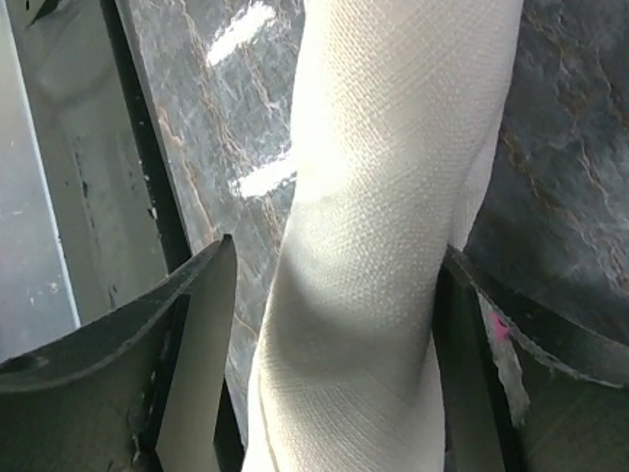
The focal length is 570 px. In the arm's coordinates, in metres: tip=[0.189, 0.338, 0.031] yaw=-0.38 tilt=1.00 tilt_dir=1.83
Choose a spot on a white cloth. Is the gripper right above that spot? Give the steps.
White cloth: pixel (404, 71)
Where the gripper would land: (331, 258)
Offset right in the picture ≈ 0.033 m
Offset up in the picture ≈ 0.047 m
Picture right, in the arm's axes = (cos(yaw), sin(yaw)) = (cos(-0.38), sin(-0.38)) = (0.929, -0.371)
Picture up, in the arm's axes = (-sin(yaw), cos(yaw)) = (0.371, 0.929)
Move = offset right * picture right + offset up * picture up = 0.033 * (0.929, -0.371) + 0.047 * (0.371, 0.929) = (0.048, 0.031) m
New position = tip + move = (0.189, 0.338) + (0.048, 0.031) = (0.237, 0.369) m
Length of the move = sqrt(0.048^2 + 0.031^2) = 0.057 m
Lined up (within 0.02 m)? 0.057 >= 0.02, so no
